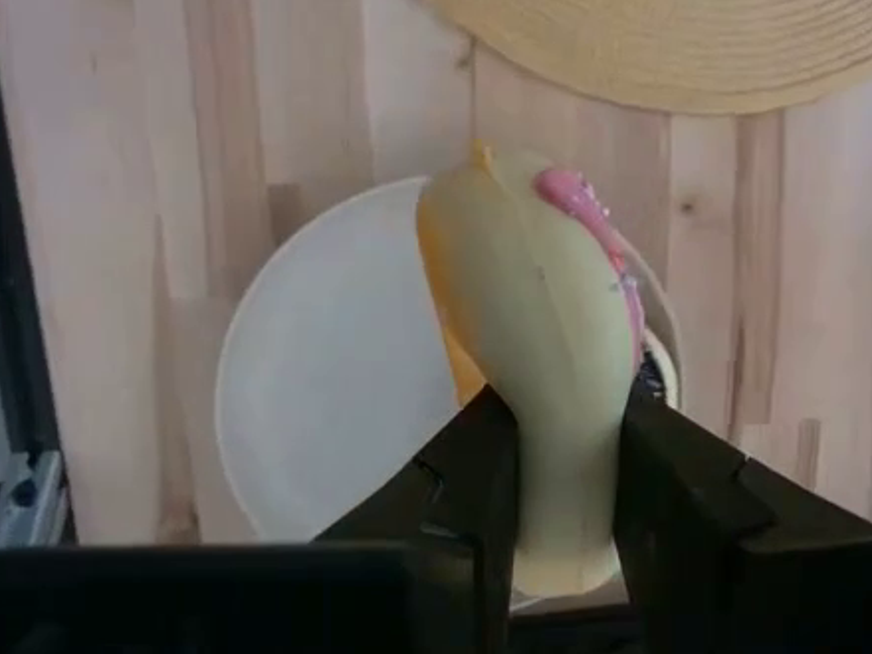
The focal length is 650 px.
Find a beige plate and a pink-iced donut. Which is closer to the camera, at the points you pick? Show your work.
Beige plate: pixel (327, 397), depth ~ 28.2 cm
Pink-iced donut: pixel (534, 306), depth ~ 9.0 cm
Compare the depths: 9.0 < 28.2
Answer: pink-iced donut
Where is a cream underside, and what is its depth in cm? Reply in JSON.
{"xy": [544, 427], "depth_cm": 9.0}
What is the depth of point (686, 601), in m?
0.069
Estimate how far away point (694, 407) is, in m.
0.321
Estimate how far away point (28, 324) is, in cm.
26.9
